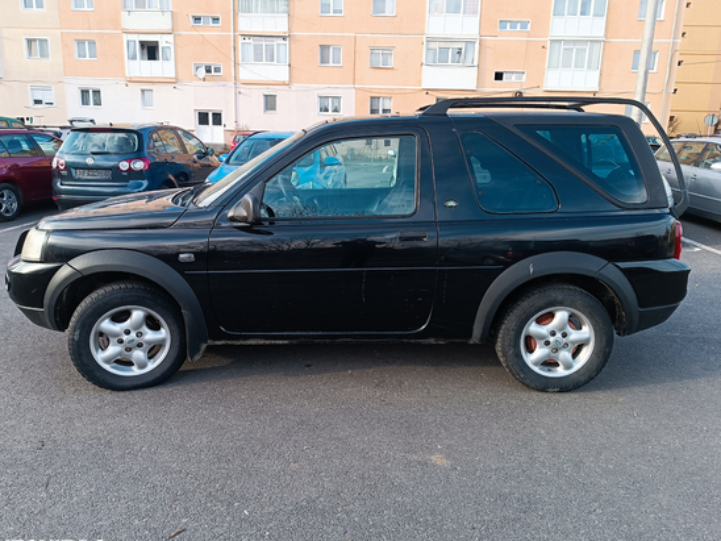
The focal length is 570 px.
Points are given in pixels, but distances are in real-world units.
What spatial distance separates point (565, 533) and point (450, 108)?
107 inches

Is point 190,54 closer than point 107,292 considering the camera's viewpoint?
No

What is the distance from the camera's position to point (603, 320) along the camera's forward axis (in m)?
3.84

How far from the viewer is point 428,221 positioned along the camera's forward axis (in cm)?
372

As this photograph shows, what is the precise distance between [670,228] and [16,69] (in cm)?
4489

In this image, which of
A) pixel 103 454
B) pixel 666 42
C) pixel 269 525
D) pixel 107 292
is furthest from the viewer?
pixel 666 42

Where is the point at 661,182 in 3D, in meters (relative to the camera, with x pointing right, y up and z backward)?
(2.06, 0.60, -3.89)

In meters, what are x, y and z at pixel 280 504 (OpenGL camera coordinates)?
(-0.38, -1.13, -2.75)

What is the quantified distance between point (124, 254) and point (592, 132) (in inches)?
128

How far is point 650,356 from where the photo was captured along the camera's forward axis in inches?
182

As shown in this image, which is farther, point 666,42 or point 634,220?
point 666,42

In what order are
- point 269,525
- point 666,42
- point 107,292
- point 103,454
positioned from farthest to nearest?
1. point 666,42
2. point 107,292
3. point 103,454
4. point 269,525

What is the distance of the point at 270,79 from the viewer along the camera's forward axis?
37195 mm

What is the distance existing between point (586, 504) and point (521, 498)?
1.00 feet

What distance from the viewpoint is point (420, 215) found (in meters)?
3.73

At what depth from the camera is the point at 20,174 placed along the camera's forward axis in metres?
10.5

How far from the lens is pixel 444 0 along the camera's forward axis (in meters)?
35.6

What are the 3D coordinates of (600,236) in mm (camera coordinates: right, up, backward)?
(1597, 228, -3786)

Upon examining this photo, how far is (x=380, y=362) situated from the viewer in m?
4.43

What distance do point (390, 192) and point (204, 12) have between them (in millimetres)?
38071

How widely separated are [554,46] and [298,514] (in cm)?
3880

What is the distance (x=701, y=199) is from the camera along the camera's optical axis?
10148 mm
